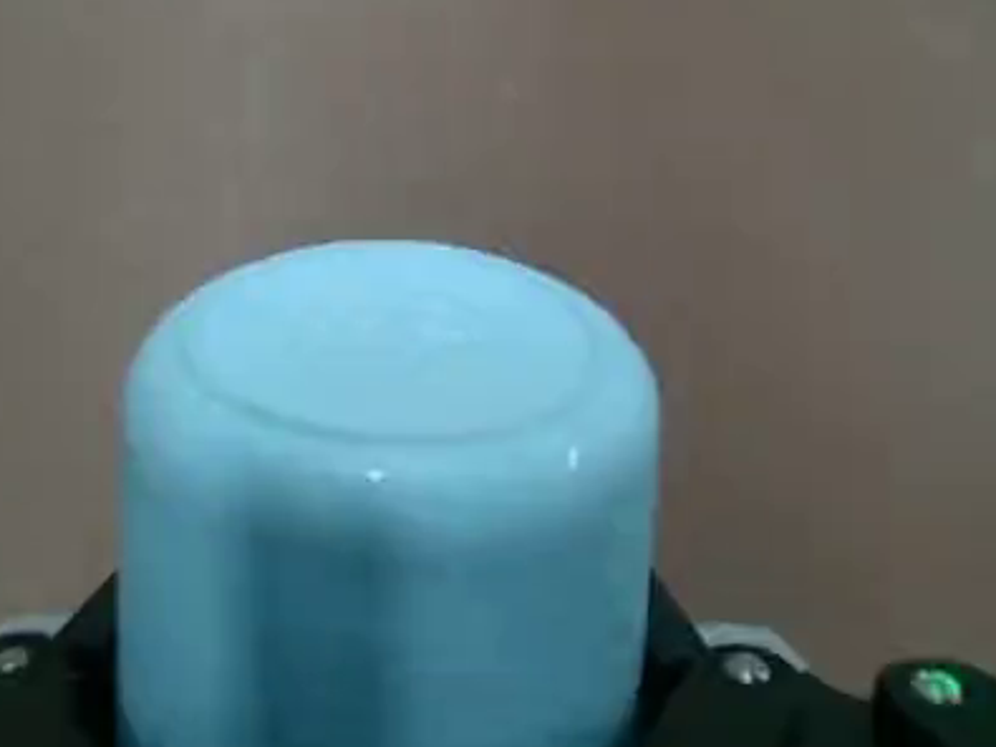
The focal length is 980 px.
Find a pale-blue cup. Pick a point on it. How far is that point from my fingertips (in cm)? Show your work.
Where the fingertips would meet: pixel (399, 551), depth ≈ 15.6 cm
Pale-blue cup: pixel (392, 440), depth ≈ 8.5 cm
Forward = object depth − fingertip depth = 8.5 − 15.6 = -7.1 cm
Right of the fingertips ≈ 0.3 cm
Down from the fingertips ≈ -3.3 cm
Straight-line distance = √(forward² + right² + down²) = √((-7.1)² + 0.3² + (-3.3)²) = 7.8 cm
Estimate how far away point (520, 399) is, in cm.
9.2
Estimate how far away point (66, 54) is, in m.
0.475
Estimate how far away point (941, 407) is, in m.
0.447
